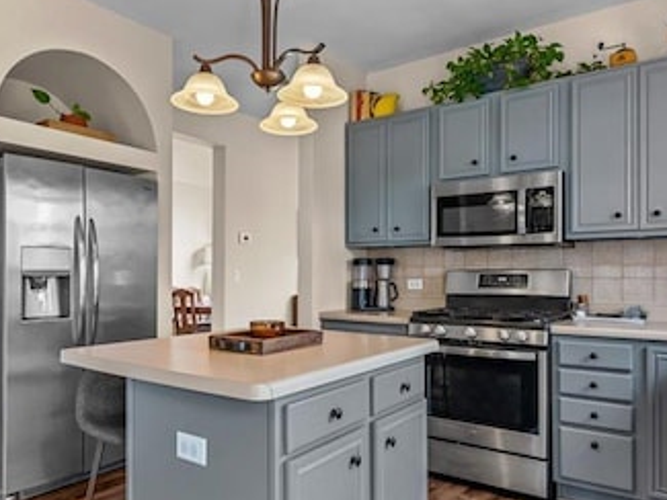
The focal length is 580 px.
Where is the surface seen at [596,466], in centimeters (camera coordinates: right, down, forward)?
(126, 106, 285)

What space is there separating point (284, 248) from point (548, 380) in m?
4.06

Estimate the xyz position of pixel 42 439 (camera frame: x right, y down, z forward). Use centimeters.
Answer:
(-151, 98, 284)

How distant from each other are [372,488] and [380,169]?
257cm

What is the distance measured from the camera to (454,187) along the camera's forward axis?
3671 mm

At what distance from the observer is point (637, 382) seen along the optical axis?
2.77m

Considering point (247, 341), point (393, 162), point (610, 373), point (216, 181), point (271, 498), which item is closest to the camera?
point (271, 498)

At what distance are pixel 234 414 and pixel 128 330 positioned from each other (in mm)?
2028

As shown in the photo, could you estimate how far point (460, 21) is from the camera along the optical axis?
364cm

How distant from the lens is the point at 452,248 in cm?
399

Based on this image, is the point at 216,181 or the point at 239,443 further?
the point at 216,181

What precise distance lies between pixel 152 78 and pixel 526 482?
125 inches

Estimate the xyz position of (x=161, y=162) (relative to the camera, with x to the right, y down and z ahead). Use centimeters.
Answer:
(-110, -54, 362)

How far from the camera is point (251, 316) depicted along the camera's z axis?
6112 millimetres

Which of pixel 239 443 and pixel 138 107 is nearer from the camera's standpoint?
pixel 239 443

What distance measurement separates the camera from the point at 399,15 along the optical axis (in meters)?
3.53

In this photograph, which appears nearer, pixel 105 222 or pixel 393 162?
pixel 105 222

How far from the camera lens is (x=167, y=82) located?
372 cm

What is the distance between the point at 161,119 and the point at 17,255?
1.30 meters

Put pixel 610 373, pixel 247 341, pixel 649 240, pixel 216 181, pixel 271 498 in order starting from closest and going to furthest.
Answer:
pixel 271 498
pixel 247 341
pixel 610 373
pixel 649 240
pixel 216 181

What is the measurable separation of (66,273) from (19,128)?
2.55ft

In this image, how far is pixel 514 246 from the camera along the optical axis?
373 cm

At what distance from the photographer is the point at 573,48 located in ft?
11.9
